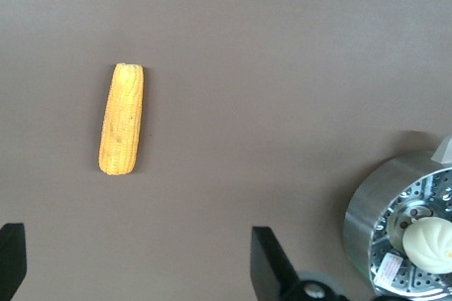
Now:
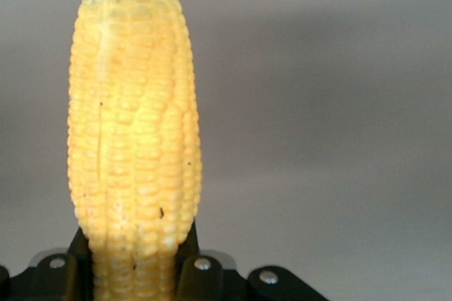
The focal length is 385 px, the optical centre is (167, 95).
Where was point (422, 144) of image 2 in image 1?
[269, 169]
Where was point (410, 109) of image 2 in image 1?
[261, 140]
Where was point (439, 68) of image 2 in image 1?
[282, 114]
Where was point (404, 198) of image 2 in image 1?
[255, 212]
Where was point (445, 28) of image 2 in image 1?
[287, 85]
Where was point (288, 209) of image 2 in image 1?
[165, 203]
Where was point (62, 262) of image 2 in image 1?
on the gripper
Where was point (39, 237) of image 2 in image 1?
out of view
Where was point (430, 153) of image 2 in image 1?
[275, 179]
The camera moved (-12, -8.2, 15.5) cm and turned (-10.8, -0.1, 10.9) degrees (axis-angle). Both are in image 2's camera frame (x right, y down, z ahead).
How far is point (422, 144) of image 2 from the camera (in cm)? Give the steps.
In image 1: (269, 169)
Lens distortion: small
Without the rotation = (269, 169) rotated by (10.8, 0.1, -10.9) degrees = (274, 76)
Parallax in x = 274 - 422 = -148 px
Pixels from centre = 274 - 167 = 107 px
Depth = (focal length * move right - pixels from centre * move ahead) / parallax = (385 * (-12) - 107 * 15.5) / (-148) = (-4620 - 1658.5) / (-148) = -6278.5 / (-148) = 42.4 cm
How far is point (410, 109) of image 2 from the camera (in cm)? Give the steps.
In image 1: (261, 140)
Lens distortion: small
Without the rotation = (261, 140) rotated by (10.8, 0.1, -10.9) degrees = (262, 49)
Parallax in x = 262 - 410 = -148 px
Pixels from centre = 262 - 167 = 95 px
Depth = (focal length * move right - pixels from centre * move ahead) / parallax = (385 * (-12) - 95 * 15.5) / (-148) = (-4620 - 1472.5) / (-148) = -6092.5 / (-148) = 41.2 cm
